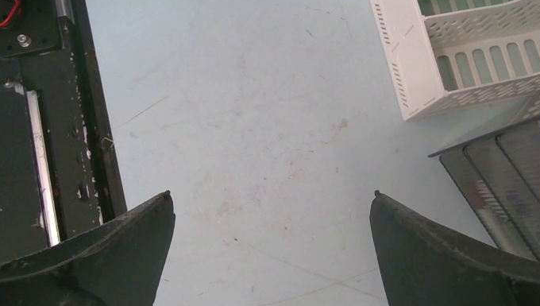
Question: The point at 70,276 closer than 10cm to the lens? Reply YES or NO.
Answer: YES

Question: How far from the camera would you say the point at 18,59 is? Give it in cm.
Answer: 40.7

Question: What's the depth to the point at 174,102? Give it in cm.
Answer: 40.9

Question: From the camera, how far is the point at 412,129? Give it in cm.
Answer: 41.1

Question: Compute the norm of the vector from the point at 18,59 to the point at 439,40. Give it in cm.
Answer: 49.7

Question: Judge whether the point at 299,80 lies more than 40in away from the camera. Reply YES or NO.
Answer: NO

